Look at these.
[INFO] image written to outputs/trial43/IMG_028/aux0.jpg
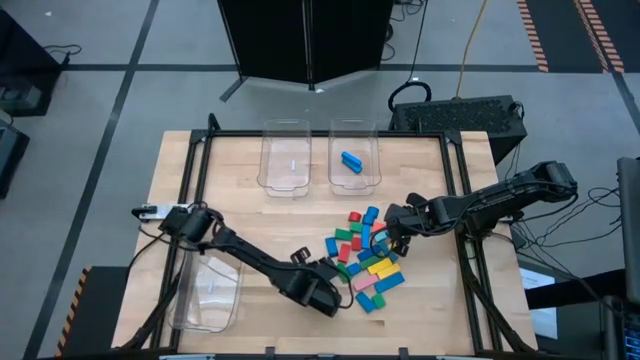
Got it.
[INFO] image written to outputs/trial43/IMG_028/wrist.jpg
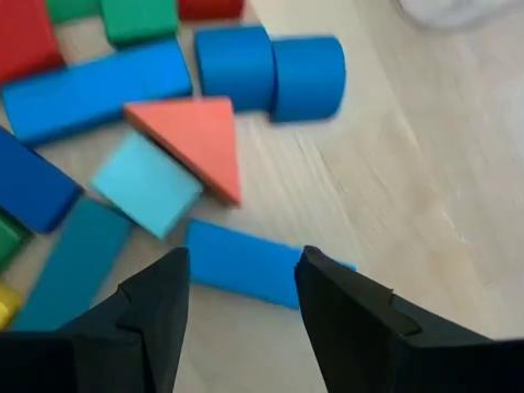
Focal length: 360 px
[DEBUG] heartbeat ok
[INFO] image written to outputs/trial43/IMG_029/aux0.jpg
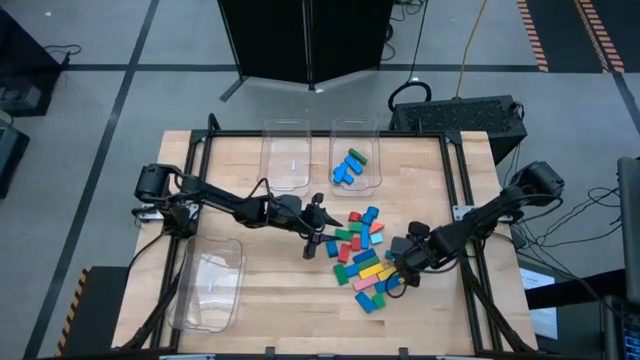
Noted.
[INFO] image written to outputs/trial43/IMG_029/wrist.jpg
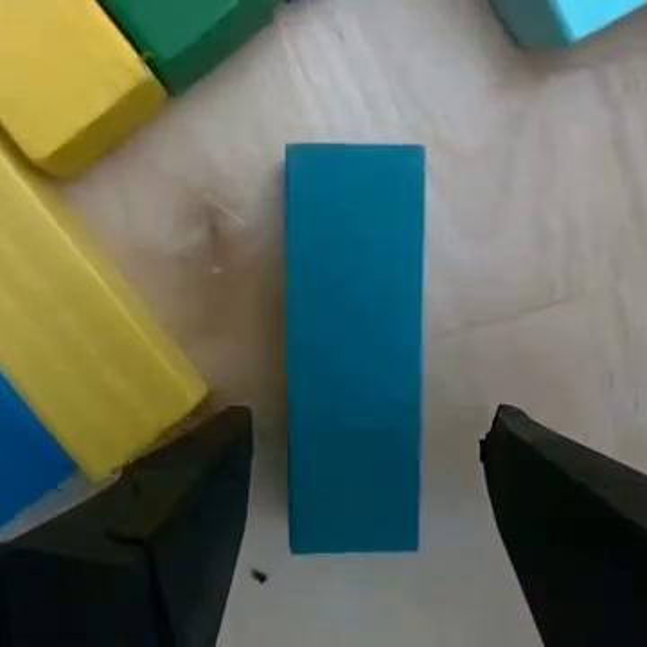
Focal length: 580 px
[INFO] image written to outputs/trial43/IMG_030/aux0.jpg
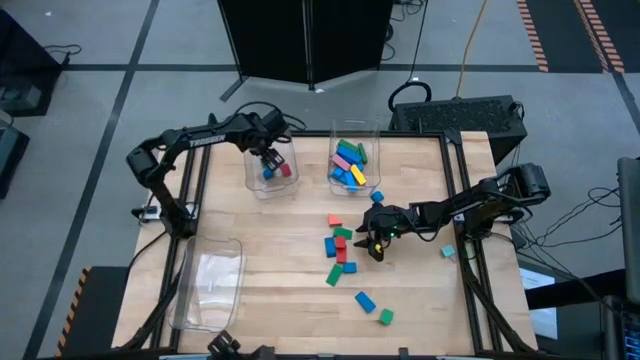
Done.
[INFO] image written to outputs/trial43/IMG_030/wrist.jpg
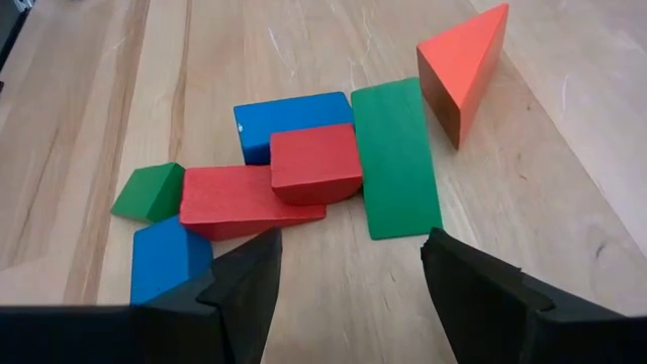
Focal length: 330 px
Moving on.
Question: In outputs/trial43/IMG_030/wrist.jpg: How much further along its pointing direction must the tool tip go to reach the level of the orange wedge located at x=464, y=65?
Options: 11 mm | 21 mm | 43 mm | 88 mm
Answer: 43 mm

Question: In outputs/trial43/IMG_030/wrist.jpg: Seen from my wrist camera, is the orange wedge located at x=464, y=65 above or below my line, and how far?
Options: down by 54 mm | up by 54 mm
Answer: up by 54 mm

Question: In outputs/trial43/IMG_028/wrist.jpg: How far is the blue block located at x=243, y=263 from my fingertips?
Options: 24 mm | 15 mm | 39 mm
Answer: 39 mm

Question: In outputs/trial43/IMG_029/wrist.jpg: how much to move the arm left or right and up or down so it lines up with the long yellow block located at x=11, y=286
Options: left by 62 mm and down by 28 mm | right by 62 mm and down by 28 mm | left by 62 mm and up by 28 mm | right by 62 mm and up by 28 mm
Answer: left by 62 mm and up by 28 mm

